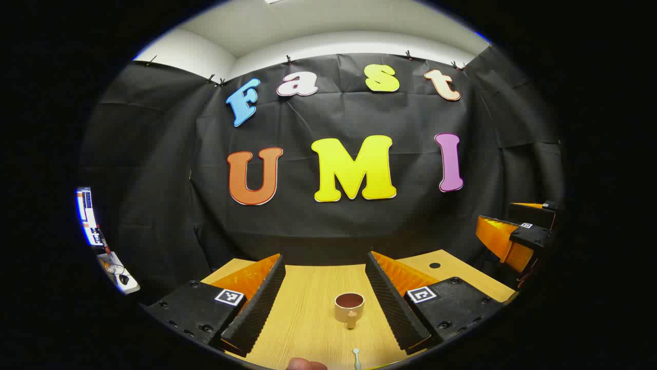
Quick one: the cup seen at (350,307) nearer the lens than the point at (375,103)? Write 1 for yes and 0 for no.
1

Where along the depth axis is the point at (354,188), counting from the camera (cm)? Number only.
63.7

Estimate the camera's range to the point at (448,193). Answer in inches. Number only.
23.2

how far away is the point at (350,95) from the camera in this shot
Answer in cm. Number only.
65.8

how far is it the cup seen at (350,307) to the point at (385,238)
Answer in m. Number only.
0.390

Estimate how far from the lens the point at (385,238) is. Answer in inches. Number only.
24.4

